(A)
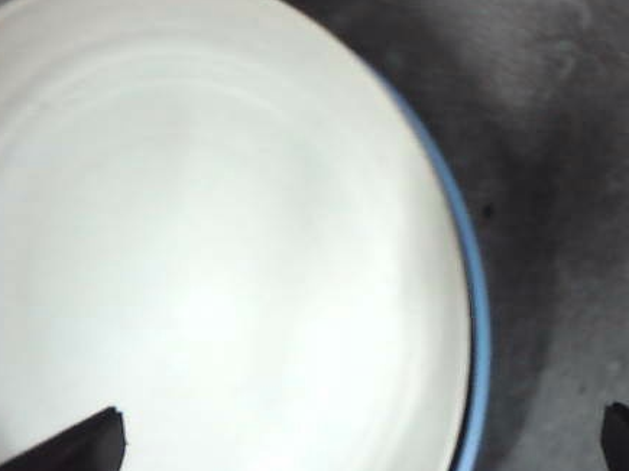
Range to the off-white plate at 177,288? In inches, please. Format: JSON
{"result_in": 8.8}
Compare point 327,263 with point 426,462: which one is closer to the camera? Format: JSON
{"result": "point 426,462"}
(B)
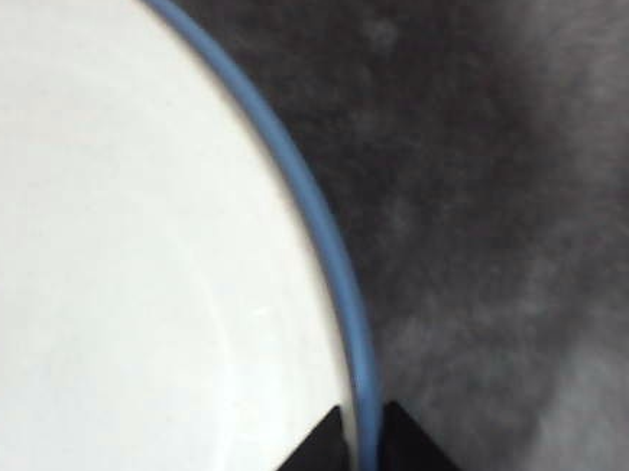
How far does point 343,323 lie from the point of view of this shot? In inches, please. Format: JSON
{"result_in": 5.3}
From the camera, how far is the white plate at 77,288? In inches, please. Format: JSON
{"result_in": 6.8}
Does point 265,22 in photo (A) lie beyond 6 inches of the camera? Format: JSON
{"result": true}
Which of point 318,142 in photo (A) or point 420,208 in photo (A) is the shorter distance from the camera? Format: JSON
{"result": "point 420,208 in photo (A)"}
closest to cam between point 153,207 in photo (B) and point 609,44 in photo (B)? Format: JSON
{"result": "point 609,44 in photo (B)"}
